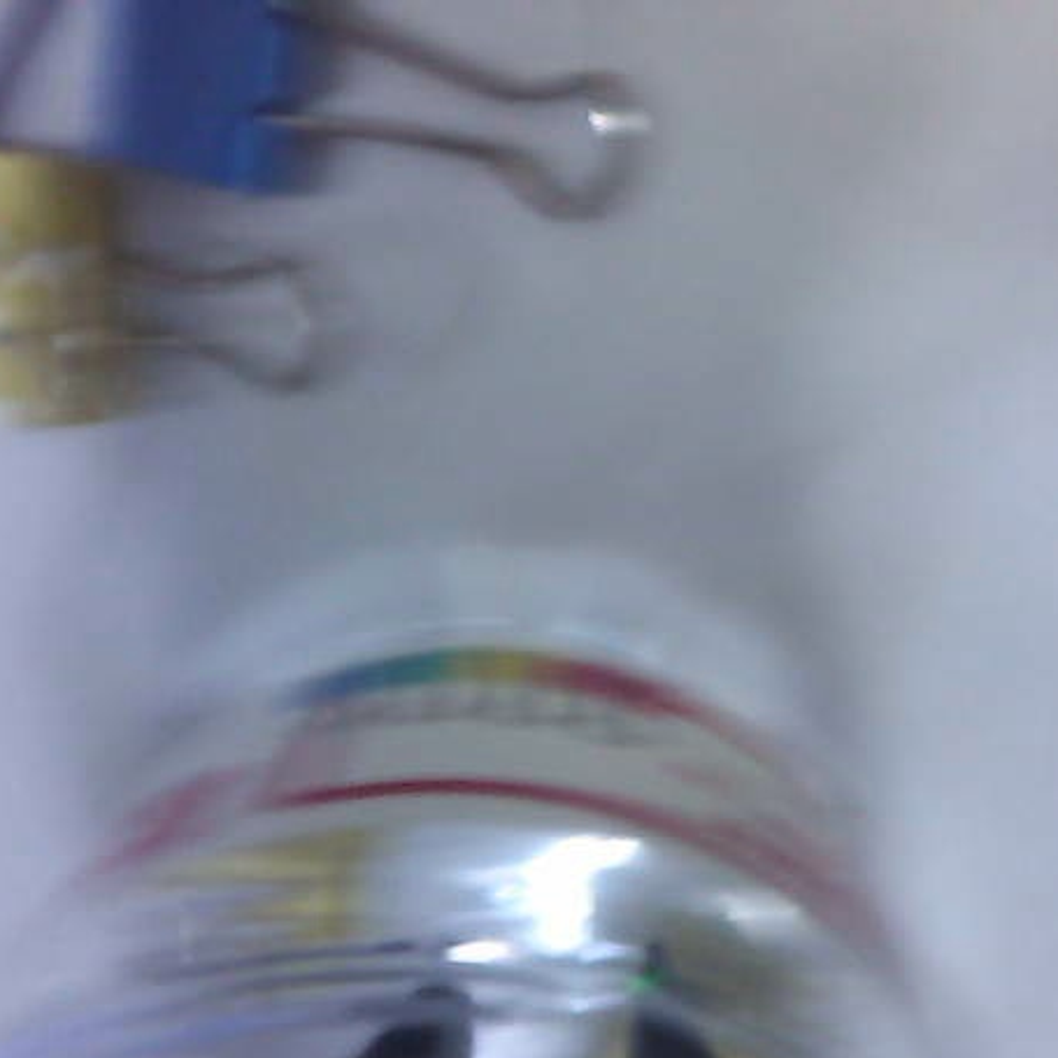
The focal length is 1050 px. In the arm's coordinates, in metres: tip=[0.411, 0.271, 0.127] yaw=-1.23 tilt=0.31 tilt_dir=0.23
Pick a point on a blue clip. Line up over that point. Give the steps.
Blue clip: pixel (203, 68)
Spot straight below the gripper: (565, 911)
Gap right in the image: about -0.035 m
Gap up in the image: about 0.079 m
Image right, in the arm's axes = (cos(yaw), sin(yaw)) = (cos(-1.23), sin(-1.23)) = (0.334, -0.942)
Image up, in the arm's axes = (-sin(yaw), cos(yaw)) = (0.942, 0.334)
Move = gap right * image right + gap up * image up = -0.035 * (0.334, -0.942) + 0.079 * (0.942, 0.334) = (0.063, 0.059) m
Target = tip + move = (0.411, 0.271) + (0.063, 0.059) = (0.474, 0.330) m
Distance to move = sqrt(0.063^2 + 0.059^2) = 0.086 m
Lined up before the move (within 0.02 m)? 0.086 >= 0.02, so no
